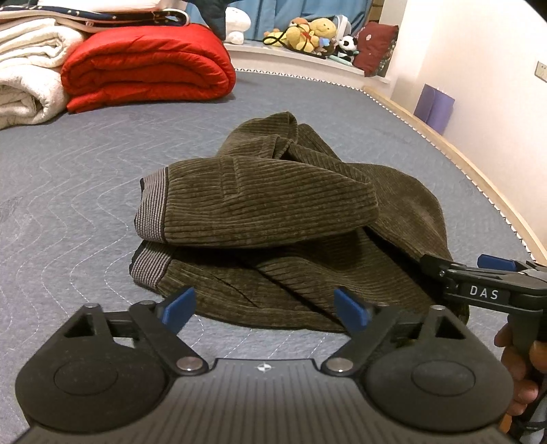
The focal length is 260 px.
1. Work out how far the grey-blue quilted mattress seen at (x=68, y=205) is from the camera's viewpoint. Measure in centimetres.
31.5 cm
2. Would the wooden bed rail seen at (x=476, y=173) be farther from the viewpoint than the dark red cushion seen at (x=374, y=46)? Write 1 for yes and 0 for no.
0
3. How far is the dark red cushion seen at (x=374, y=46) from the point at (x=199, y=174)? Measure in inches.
58.6 in
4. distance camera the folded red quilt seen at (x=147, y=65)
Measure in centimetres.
55.2 cm
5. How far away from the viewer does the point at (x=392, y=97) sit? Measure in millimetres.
1353 mm
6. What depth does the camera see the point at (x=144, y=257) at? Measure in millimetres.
248 mm
